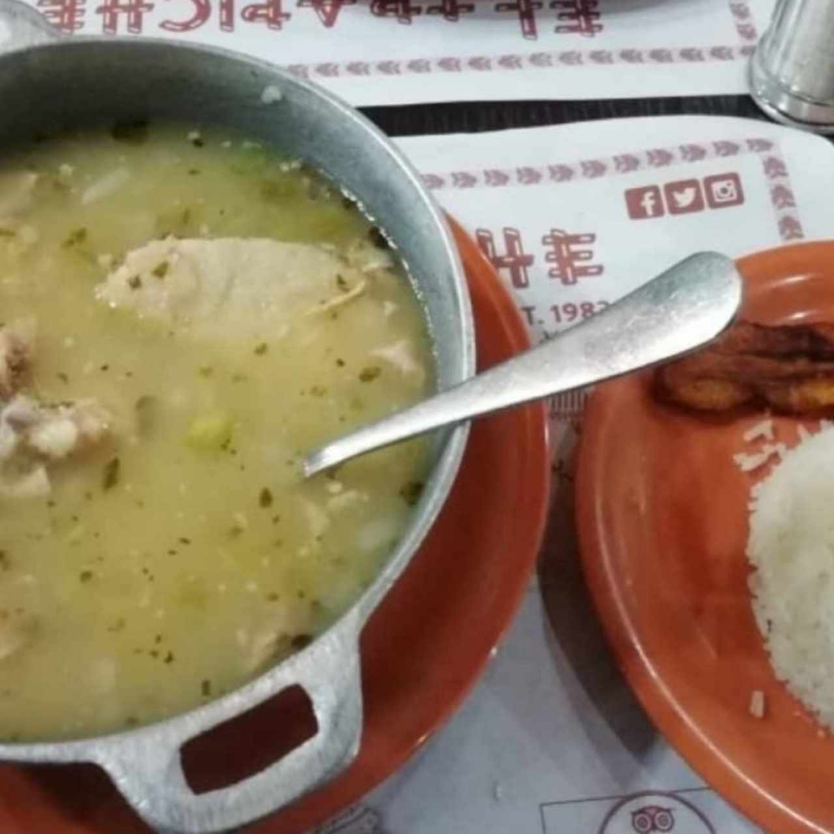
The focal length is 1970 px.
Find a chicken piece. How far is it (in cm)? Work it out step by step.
Pixel: (229, 283)
Edges: (96, 288), (363, 280)
Apparent size = √((363 − 96)² + (288 − 280)²) = 267 px
Actual size ≈ 7.7 cm
Distance from the camera = focal length × actual size / apparent size = 1970 × 7.7 / 267 = 56.8 cm
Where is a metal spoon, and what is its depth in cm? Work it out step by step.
Pixel: (574, 355)
Edges: (303, 469), (741, 282)
Apparent size = √((741 − 303)² + (469 − 282)²) = 476 px
Actual size ≈ 12.5 cm
Distance from the camera = focal length × actual size / apparent size = 1970 × 12.5 / 476 = 51.7 cm
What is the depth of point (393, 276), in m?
0.577
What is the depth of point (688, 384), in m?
0.617
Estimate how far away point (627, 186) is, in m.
0.678
